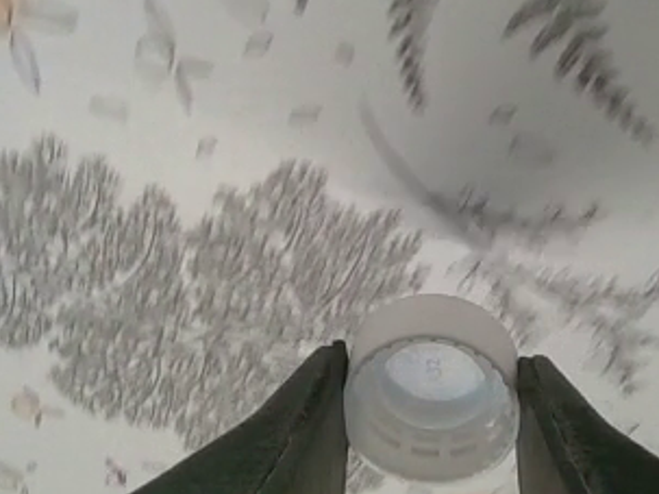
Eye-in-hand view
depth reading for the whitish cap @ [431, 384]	14.3 centimeters
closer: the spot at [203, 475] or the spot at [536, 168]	The spot at [203, 475]
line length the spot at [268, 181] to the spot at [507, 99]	5.0 centimeters
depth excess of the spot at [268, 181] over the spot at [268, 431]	7.1 centimeters
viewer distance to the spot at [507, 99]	15.7 centimeters
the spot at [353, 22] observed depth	15.5 centimeters
